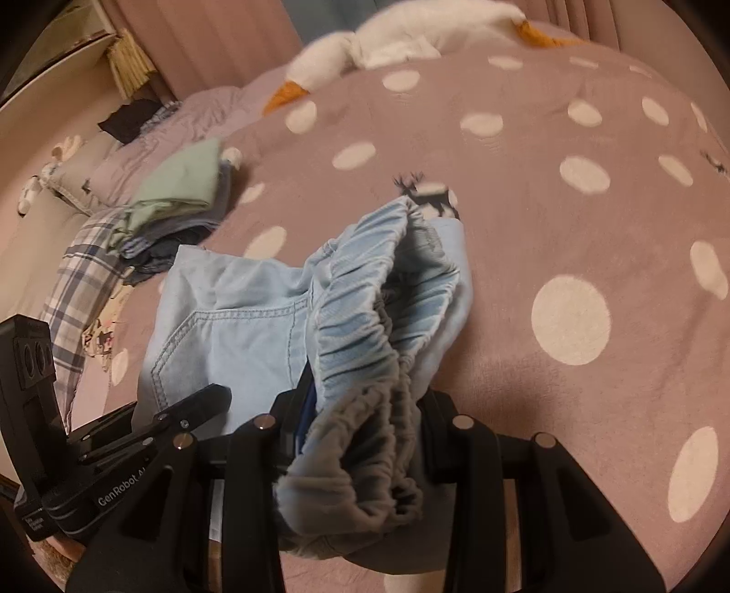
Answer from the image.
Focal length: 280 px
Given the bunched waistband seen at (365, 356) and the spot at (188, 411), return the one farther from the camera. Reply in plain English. Of the bunched waistband seen at (365, 356) and the spot at (188, 411), the more distant from the viewpoint is the spot at (188, 411).
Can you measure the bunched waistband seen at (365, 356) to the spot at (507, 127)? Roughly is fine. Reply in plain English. The vector from the bunched waistband seen at (365, 356) to the spot at (507, 127) has a length of 39 cm.
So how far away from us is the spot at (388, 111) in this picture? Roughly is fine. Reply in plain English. The distance from the camera to the spot at (388, 111) is 39 cm.
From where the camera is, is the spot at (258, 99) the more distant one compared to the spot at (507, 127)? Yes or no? yes
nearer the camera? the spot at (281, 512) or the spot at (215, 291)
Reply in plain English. Between the spot at (281, 512) and the spot at (215, 291), the one more in the foreground is the spot at (281, 512).
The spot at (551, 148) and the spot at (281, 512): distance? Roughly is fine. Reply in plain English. Taking depth into account, the spot at (551, 148) and the spot at (281, 512) are 41 cm apart.
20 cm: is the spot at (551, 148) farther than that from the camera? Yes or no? yes
